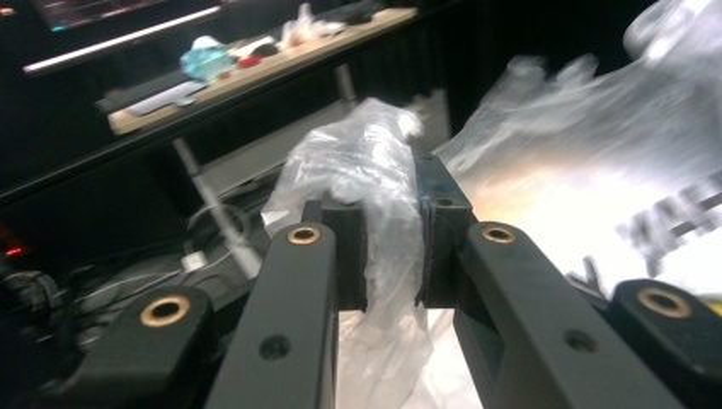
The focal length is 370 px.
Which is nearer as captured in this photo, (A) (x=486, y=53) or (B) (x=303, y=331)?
(B) (x=303, y=331)

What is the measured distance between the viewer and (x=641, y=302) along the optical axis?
0.200ft

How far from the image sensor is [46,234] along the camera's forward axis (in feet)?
4.693

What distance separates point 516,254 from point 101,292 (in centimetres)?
189.5

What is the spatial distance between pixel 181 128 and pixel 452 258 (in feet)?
2.950

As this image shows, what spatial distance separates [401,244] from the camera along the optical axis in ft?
0.311

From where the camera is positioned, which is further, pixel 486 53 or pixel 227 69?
pixel 486 53

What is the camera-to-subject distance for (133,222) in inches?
58.77

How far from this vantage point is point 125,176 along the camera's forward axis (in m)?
1.373

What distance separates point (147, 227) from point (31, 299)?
0.444m

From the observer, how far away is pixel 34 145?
126.2 centimetres

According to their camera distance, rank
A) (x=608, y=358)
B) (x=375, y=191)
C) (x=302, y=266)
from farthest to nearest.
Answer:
(x=375, y=191) → (x=302, y=266) → (x=608, y=358)

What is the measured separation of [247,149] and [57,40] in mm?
676

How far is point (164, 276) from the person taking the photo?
155.0cm

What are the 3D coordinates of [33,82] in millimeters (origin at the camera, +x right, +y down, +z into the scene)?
(-1040, -388, 1167)

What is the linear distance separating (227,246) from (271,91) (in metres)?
0.890

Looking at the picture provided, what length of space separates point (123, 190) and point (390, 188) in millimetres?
1591

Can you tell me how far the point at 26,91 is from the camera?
3.841ft

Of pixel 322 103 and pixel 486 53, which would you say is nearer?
pixel 486 53

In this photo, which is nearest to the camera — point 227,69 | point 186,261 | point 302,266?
point 302,266

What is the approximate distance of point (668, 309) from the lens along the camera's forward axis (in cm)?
6.1

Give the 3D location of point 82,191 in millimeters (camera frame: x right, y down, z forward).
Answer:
(-1037, -47, 1368)

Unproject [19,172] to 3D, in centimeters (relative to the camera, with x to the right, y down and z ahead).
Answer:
(-120.1, -11.1, 129.2)
